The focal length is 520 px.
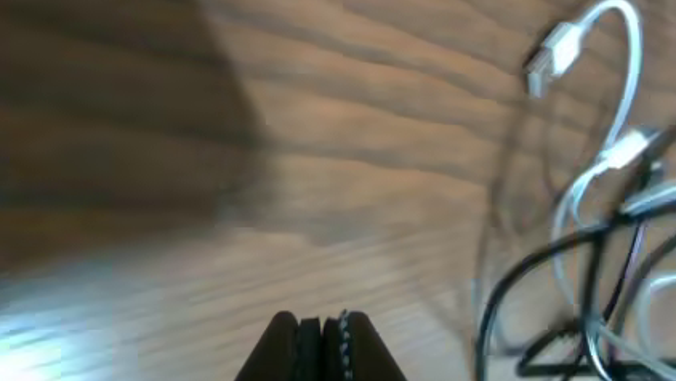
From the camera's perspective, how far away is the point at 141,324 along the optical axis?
10.4 cm

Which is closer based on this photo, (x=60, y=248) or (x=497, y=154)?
(x=60, y=248)

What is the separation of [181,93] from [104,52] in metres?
0.016

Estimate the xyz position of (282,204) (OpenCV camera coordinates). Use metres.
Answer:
(-0.013, 0.003, 0.120)

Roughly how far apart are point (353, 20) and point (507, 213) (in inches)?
4.42

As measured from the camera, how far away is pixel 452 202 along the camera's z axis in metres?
0.170

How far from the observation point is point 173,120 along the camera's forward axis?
95 millimetres

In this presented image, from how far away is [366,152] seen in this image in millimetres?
134

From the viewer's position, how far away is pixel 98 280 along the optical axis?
0.095 m

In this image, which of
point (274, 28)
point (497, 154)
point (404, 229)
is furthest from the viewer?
point (497, 154)

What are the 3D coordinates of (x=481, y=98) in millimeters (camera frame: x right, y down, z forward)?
(45, -29, 163)

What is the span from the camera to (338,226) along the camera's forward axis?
0.135 m

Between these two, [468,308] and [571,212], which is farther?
[571,212]

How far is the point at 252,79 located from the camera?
0.104m

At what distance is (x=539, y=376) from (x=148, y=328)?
0.761 ft

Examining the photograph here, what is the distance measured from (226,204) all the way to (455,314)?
116mm

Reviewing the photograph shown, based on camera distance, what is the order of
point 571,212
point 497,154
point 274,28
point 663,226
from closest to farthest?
point 274,28 → point 497,154 → point 571,212 → point 663,226

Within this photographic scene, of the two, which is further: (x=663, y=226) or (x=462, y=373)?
(x=663, y=226)

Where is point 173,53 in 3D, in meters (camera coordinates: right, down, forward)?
(-0.029, -0.024, 0.090)

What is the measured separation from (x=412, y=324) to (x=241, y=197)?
0.090m

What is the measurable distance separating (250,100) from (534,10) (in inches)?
4.41

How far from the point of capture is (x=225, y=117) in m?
0.102

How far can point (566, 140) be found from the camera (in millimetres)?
216
